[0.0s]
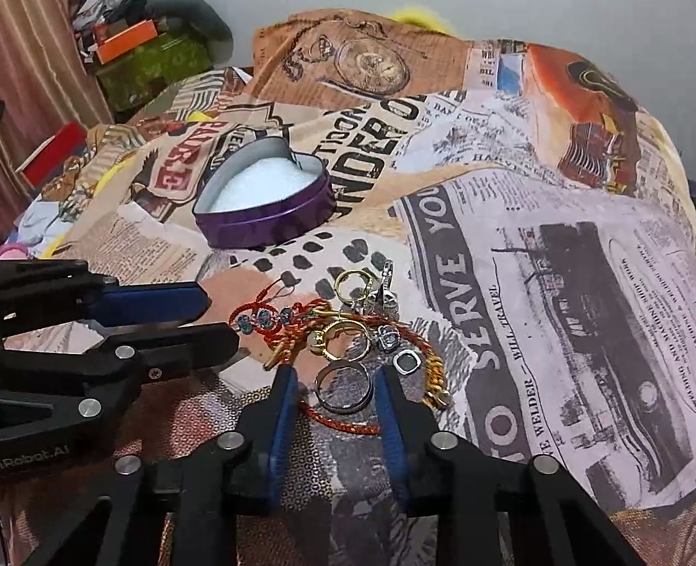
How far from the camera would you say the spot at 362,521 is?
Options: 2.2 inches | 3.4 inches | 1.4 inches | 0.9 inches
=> 3.4 inches
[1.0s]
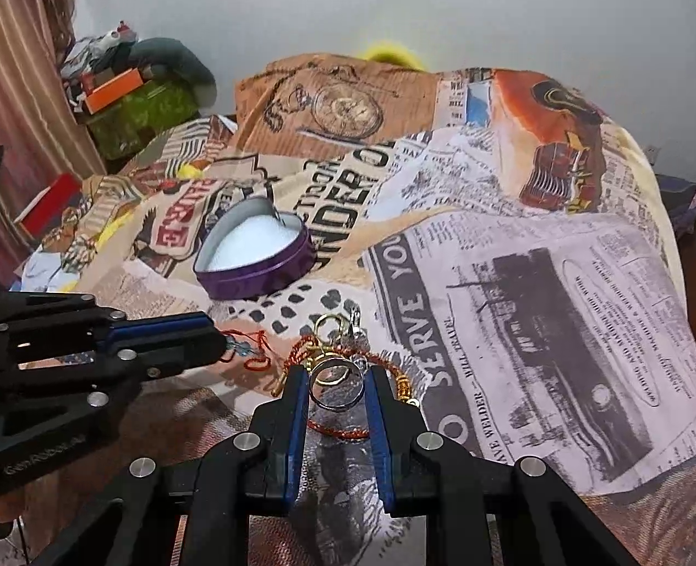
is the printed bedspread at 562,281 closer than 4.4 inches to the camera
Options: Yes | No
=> No
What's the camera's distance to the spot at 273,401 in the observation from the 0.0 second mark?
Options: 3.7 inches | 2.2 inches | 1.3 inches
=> 3.7 inches
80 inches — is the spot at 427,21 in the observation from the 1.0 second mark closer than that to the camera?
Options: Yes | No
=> Yes
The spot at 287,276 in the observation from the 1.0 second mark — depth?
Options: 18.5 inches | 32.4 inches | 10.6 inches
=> 10.6 inches
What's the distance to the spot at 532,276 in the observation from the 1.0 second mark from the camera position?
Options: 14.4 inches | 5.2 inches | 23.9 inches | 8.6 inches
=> 8.6 inches
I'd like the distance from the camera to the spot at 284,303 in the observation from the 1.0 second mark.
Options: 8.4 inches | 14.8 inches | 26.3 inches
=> 8.4 inches
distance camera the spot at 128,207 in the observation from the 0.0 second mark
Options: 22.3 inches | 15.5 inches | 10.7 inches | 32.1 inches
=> 10.7 inches
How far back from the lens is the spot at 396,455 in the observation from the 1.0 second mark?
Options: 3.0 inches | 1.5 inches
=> 3.0 inches
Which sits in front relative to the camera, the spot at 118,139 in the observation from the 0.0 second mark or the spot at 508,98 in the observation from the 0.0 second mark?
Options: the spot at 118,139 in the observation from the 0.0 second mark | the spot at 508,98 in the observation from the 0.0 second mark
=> the spot at 508,98 in the observation from the 0.0 second mark
